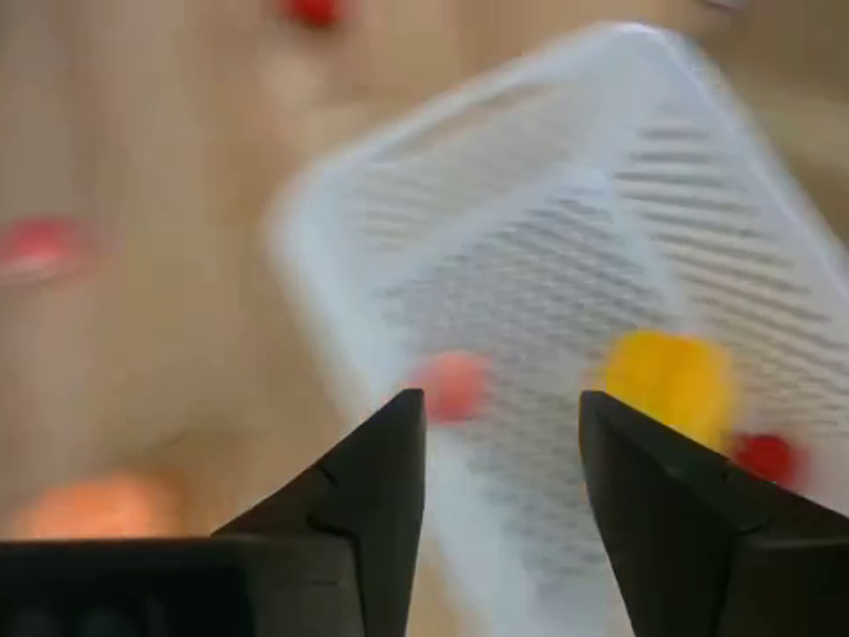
Which word, right or left, makes 'the yellow pepper at [669, 381] is not to the ___ of the gripper' true from the camera's view?
Options: left | right
left
The yellow pepper at [669, 381] would linger in the frame longest under a pan in which direction, right or left?
Options: left | right
right
